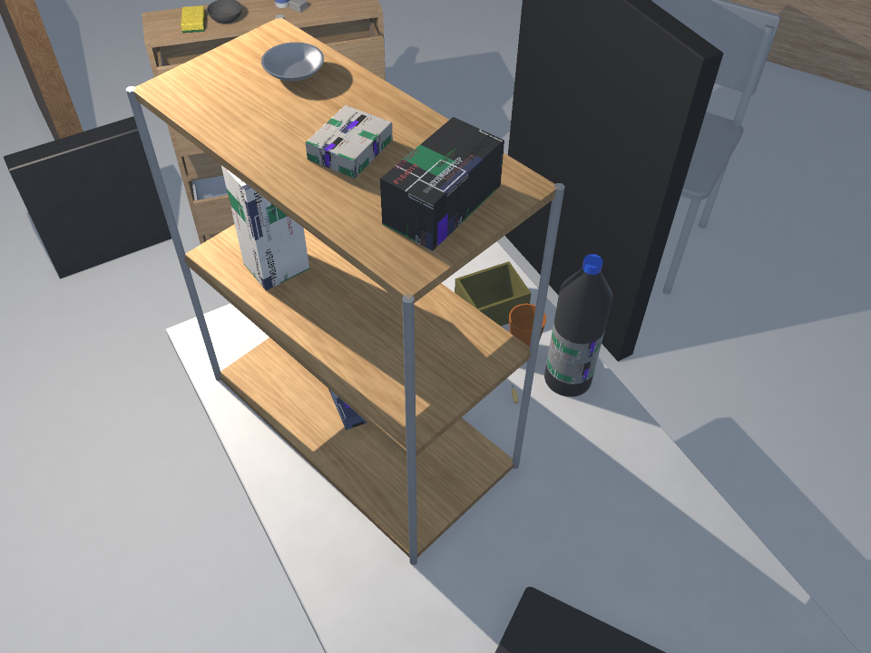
### Please report the distance between the lens and the bottle near (578, 329).
~144 cm

### How far away from the viewer does the box near (349, 141) sit?
~102 cm

### What's the camera depth reading for the bowl near (292, 61)?
~116 cm

### quick q: point (81, 249) under 460 cm from the cam? True or false?
true

### What's the range from the camera to point (617, 300)?
~266 cm

